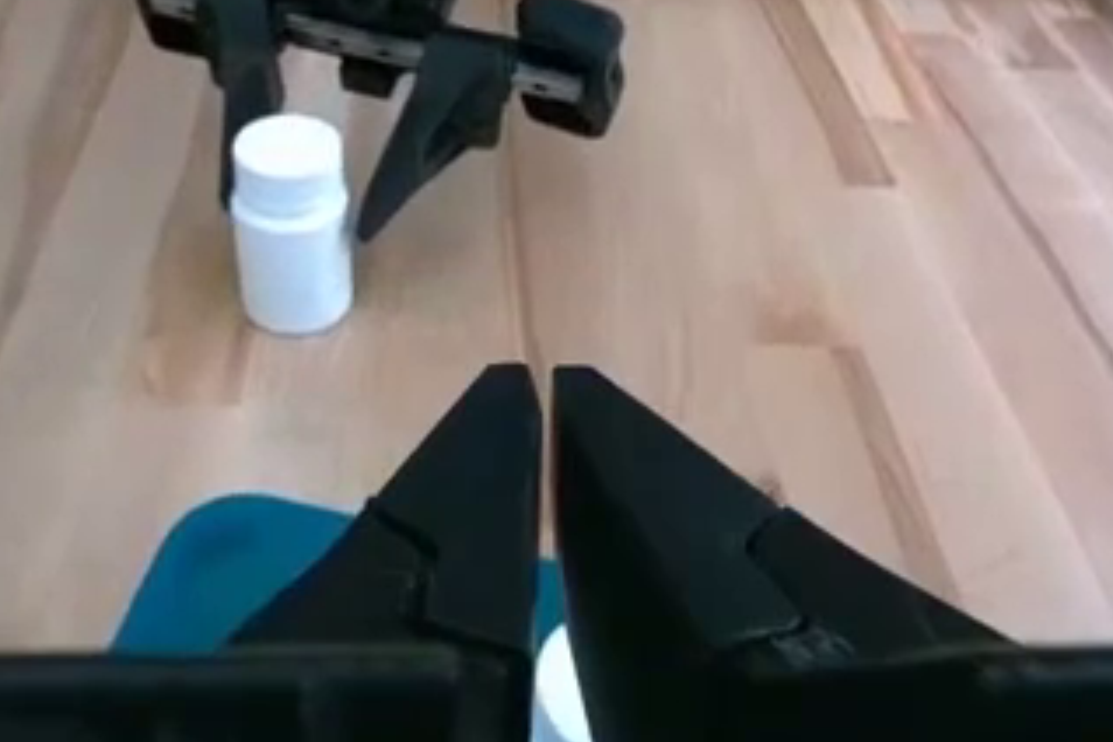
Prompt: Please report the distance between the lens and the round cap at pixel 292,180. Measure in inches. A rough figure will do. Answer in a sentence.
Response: Judging by eye, the round cap at pixel 292,180 is 15 inches from the camera.

